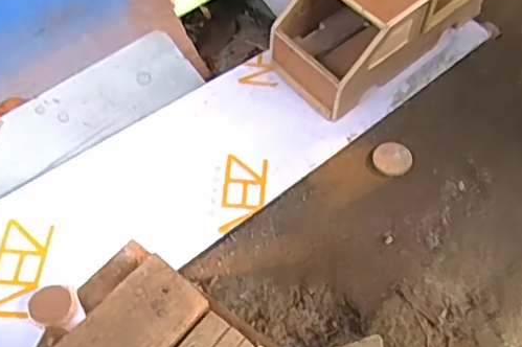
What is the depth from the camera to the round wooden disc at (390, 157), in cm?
96.8
